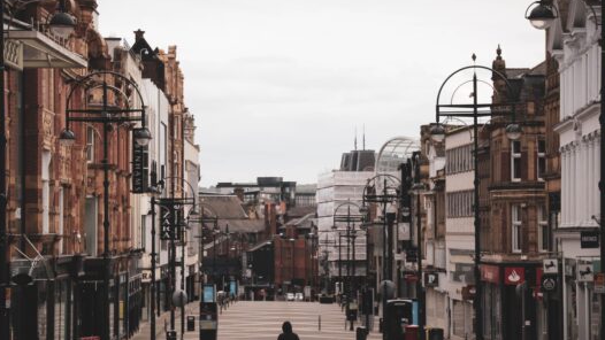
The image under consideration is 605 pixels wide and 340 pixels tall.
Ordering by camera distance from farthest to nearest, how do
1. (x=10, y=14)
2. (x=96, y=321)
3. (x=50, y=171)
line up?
(x=96, y=321)
(x=50, y=171)
(x=10, y=14)

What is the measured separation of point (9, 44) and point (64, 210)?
19.1 m

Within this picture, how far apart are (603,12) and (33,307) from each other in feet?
90.8

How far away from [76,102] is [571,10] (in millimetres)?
19451

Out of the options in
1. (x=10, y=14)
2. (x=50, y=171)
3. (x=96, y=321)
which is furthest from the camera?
(x=96, y=321)

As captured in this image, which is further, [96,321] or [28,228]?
[96,321]

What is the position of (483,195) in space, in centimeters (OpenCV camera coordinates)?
(884, 126, 7702)

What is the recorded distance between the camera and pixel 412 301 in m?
55.8

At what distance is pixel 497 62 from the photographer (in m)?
73.8

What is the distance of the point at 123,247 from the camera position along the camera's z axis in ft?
254

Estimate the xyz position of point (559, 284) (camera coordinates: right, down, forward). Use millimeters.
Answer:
(9647, 4295, 59239)

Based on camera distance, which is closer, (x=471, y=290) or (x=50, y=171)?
(x=50, y=171)

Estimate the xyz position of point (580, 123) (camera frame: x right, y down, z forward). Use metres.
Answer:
(9.06, -1.52, 51.50)

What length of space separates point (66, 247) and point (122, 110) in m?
9.27

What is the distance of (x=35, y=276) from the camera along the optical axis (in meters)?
47.4

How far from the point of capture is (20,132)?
49.0 m

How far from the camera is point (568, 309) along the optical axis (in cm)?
5558

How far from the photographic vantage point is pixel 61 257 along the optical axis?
5444 centimetres

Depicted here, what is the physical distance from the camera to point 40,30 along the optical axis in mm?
48876

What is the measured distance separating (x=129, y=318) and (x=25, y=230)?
91.4ft

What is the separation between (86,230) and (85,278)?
7.72m

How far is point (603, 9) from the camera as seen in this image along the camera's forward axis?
25.8 metres

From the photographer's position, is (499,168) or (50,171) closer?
(50,171)
